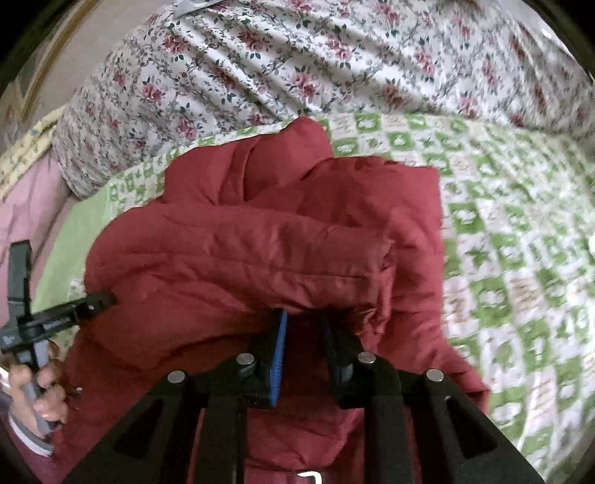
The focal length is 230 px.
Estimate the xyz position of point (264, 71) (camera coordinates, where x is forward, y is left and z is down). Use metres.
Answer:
(0.277, 0.060, -0.293)

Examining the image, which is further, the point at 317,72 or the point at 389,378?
the point at 317,72

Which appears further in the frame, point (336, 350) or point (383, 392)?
point (336, 350)

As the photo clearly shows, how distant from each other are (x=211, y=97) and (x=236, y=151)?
0.14m

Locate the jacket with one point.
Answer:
[242,253]

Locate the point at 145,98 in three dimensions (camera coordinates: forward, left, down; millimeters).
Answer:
(279, 294, -296)

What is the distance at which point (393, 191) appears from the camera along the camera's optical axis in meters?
0.14

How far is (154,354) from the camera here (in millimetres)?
120

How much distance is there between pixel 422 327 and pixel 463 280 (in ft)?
0.28

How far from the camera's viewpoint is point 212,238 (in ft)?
0.47

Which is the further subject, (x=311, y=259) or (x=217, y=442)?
(x=311, y=259)

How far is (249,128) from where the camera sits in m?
0.35

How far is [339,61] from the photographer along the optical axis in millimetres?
255

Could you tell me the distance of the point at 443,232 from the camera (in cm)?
19.4

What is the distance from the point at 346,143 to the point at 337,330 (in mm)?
288

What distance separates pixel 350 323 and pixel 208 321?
0.276 ft

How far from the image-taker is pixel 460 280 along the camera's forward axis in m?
0.16

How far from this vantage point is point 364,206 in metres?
0.14
